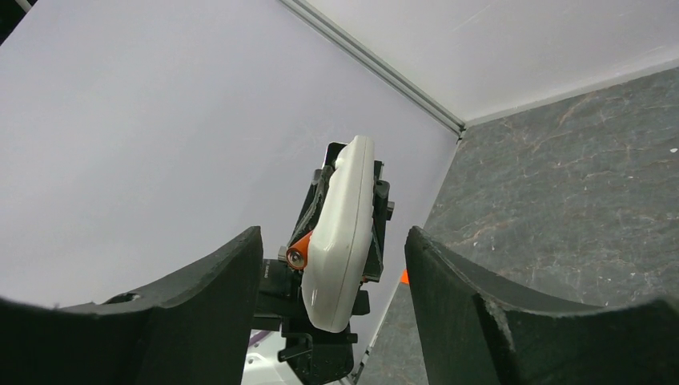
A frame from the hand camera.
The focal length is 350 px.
Operator: In this image, which is closer: the surface at x=214, y=208 or the surface at x=351, y=93?
A. the surface at x=351, y=93
B. the surface at x=214, y=208
Robot: B.
Operator: How much more remote from the camera is the surface at x=305, y=192 than the surface at x=363, y=189?
A. 40.0 cm
B. 67.6 cm
Robot: B.
Operator: Please tell me the depth of the surface at x=286, y=162 as seen from the camera.
A. 123.0 cm
B. 81.4 cm
C. 280.8 cm
D. 185.9 cm
Robot: B.
Operator: Find the distance between the surface at x=470, y=322 and the camera.
A. 5.5 cm
B. 15.9 cm
C. 11.1 cm
D. 7.8 cm
Robot: D.
